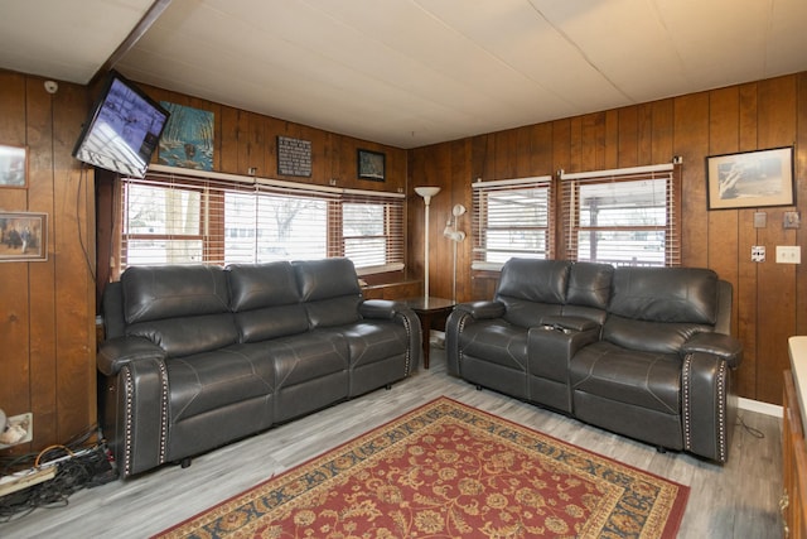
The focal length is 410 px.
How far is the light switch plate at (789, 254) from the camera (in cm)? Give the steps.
Edge pixels: (775, 254), (801, 254)
Physical size ≈ 18.4 cm
Size in pixels = 801 - 775 = 26 px
Distance from the camera = focal length · physical size / size in pixels = 410 · 18.4 / 26 = 290.2 cm
